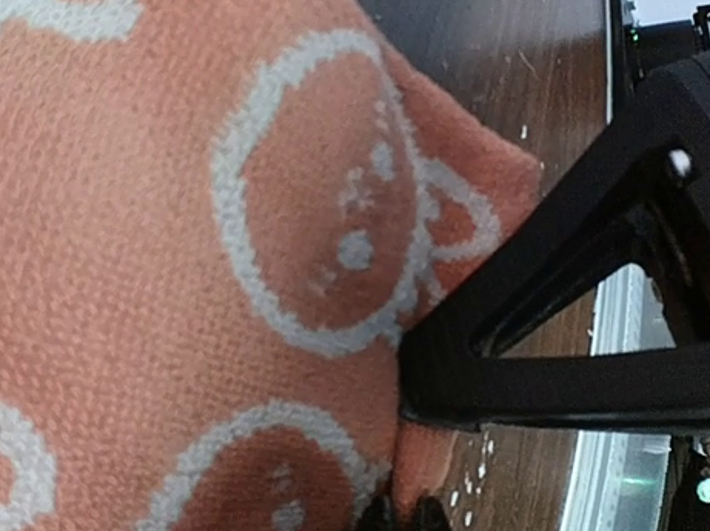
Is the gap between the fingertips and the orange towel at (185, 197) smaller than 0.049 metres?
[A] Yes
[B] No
B
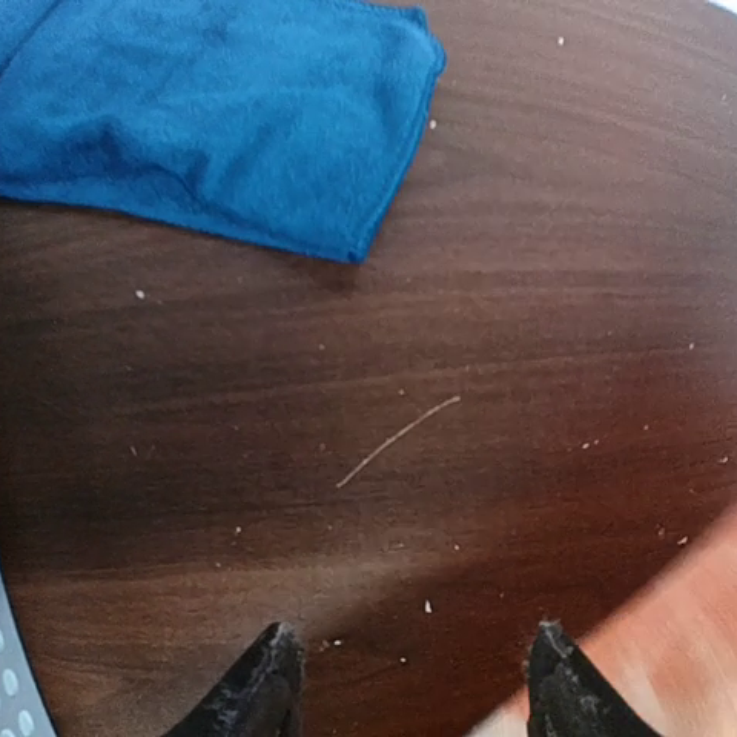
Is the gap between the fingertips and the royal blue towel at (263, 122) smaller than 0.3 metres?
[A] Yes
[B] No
A
